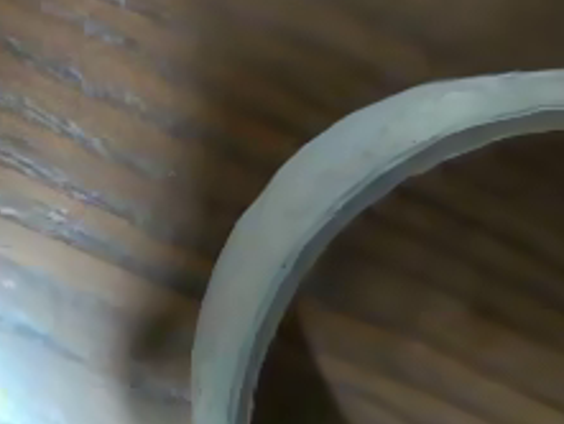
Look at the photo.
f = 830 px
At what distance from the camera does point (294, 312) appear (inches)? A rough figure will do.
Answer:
5 inches
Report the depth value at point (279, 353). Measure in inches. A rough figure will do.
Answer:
5 inches
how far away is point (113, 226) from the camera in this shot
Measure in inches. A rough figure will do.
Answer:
5 inches
